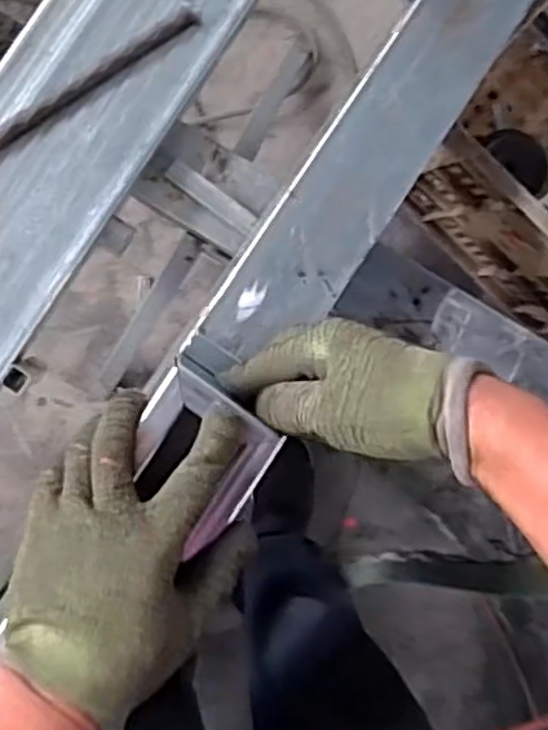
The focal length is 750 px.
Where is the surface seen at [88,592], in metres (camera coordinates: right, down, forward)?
(-0.103, 0.122, 0.425)

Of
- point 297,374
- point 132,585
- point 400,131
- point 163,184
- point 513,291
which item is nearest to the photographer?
point 132,585

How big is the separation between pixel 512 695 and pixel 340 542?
1.332 ft

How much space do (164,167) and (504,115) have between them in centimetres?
52.3

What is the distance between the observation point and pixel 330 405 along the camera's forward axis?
0.44 m

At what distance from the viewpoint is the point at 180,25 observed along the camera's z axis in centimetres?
57.3

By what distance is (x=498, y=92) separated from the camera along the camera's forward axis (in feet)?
3.11

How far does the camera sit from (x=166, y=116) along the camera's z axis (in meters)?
0.59

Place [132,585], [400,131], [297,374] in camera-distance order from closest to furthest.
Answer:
[132,585], [297,374], [400,131]

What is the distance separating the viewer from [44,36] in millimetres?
562

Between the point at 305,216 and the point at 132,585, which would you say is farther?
the point at 305,216

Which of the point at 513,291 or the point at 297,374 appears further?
the point at 513,291

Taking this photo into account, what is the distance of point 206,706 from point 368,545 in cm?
37.9

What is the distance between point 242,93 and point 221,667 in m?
0.97

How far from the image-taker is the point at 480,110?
0.96 metres

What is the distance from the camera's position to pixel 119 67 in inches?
22.37

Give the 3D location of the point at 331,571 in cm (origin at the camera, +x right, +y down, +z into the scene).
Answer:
(7.9, 30.2, 121.7)

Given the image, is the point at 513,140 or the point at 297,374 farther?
the point at 513,140

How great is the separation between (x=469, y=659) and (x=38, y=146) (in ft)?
4.18

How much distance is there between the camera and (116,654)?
16.62 inches

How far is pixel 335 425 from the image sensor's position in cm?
43.9

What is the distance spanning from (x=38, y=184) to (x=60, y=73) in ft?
0.30

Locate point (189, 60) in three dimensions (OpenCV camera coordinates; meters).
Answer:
(-0.069, -0.254, 0.586)
